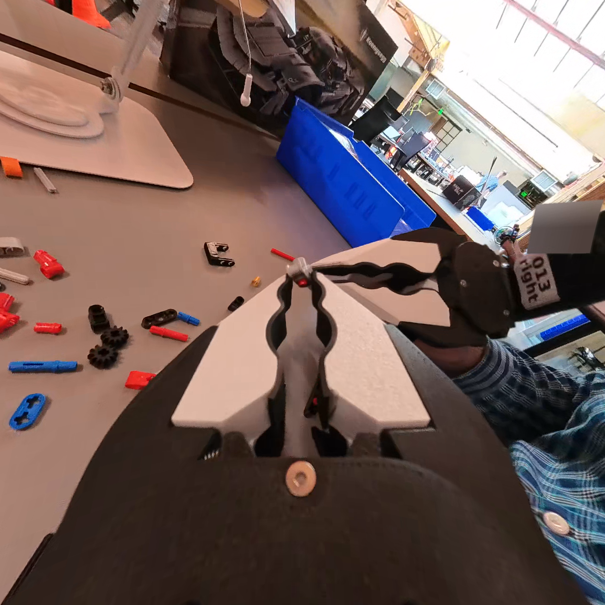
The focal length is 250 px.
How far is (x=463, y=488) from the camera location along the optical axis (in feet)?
0.168

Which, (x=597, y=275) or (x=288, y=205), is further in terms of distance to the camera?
(x=288, y=205)

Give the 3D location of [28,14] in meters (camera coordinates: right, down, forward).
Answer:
(-0.338, -0.355, 0.313)

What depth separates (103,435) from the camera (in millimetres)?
126

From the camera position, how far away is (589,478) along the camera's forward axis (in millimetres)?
188

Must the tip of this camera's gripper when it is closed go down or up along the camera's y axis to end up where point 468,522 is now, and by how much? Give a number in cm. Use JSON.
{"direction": "down", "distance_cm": 5.3}

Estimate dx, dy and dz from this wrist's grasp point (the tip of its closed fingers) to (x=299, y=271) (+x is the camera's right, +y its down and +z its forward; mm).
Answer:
(-2, -1, -14)

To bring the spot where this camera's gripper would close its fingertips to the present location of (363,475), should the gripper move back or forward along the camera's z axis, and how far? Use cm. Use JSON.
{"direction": "back", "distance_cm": 10.2}

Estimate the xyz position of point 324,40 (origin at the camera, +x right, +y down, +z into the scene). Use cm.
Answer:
(4.0, -48.6, 47.1)

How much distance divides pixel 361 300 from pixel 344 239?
0.308 metres

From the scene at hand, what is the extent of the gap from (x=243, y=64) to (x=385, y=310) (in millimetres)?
549

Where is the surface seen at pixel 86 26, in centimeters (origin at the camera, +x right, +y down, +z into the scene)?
(-32.4, -41.4, 38.1)

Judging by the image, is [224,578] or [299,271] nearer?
[224,578]

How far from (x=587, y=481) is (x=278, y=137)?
705mm

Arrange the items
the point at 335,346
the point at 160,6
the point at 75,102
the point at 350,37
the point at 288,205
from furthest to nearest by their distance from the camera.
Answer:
the point at 350,37
the point at 288,205
the point at 75,102
the point at 160,6
the point at 335,346

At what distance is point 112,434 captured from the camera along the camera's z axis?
6.0 centimetres

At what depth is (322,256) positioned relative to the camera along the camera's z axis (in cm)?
36.6

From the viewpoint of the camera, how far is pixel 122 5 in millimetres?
2613

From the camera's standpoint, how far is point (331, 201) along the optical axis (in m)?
0.442

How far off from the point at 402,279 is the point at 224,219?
0.205m

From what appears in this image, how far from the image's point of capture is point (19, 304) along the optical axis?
139 mm

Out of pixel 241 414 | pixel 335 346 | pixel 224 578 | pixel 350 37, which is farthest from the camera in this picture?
pixel 350 37

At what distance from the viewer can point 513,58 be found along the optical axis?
4597 mm

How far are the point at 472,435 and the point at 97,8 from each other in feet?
13.610

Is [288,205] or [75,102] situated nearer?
[75,102]

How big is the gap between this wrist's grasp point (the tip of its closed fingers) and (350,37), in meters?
0.596

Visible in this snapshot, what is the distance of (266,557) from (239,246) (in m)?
0.264
